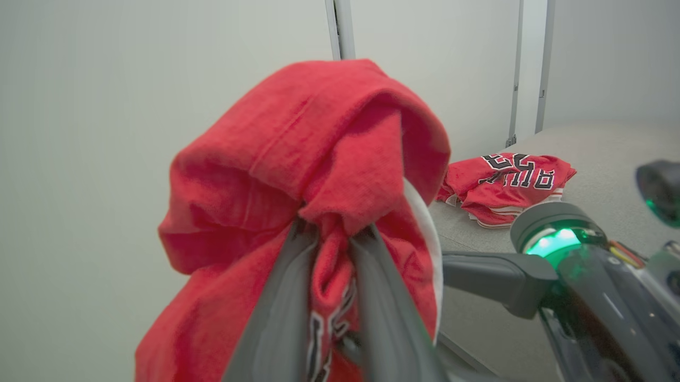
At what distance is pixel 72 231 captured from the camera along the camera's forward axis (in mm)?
458

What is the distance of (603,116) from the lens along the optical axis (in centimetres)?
98.3

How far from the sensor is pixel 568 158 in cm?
66.1

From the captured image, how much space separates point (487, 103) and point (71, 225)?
1.412 metres

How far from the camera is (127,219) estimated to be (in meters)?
0.507

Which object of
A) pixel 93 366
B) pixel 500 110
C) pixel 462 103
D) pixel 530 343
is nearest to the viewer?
pixel 530 343

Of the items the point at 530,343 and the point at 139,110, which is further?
the point at 139,110

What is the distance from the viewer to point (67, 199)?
1.458 feet

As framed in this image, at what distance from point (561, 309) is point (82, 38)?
26.45 inches

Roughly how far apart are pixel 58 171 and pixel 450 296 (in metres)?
0.743

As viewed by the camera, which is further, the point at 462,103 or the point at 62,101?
the point at 462,103

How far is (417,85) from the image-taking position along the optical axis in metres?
0.885

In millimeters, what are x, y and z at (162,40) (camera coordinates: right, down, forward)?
(-333, -269, 475)

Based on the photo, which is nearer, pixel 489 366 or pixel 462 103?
pixel 489 366

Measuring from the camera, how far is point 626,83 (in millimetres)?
892

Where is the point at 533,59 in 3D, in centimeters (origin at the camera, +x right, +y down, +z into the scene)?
(86.2, -55.6, 112.8)

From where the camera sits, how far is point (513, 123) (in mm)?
1293

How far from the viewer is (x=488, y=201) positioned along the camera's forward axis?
0.446 m

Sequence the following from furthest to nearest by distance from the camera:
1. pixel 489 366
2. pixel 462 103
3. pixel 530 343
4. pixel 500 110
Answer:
1. pixel 500 110
2. pixel 462 103
3. pixel 489 366
4. pixel 530 343

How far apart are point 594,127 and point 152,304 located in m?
1.424

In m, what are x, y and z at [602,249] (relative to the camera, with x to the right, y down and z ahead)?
(0.107, 0.027, 0.101)

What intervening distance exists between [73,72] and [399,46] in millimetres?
783

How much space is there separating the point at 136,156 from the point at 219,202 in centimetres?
53.4
